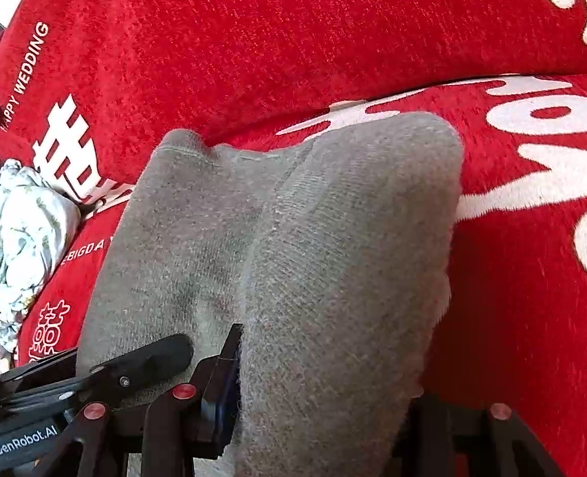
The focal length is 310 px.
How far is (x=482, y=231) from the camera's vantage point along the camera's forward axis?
0.151 metres

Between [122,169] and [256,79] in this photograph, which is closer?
[256,79]

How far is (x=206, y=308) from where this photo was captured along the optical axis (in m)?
0.145

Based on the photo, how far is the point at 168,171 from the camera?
0.204 metres

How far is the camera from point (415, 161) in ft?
0.368

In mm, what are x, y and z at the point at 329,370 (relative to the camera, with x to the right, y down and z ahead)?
(10, 37, 80)

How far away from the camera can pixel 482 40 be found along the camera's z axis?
19.2 cm

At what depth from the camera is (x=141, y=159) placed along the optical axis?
1.401 ft

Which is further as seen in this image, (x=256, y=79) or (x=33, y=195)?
(x=33, y=195)

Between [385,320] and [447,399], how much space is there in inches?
2.66

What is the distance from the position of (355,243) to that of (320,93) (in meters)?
0.244

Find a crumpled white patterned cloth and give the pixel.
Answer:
(28, 234)

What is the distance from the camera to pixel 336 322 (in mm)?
89

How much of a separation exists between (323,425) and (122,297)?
0.426 feet

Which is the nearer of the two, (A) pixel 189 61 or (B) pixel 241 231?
(B) pixel 241 231

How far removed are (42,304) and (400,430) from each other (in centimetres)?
72.7

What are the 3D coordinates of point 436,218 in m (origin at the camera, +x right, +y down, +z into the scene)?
(0.050, -0.007, 0.100)

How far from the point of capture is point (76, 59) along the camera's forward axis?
1.189ft
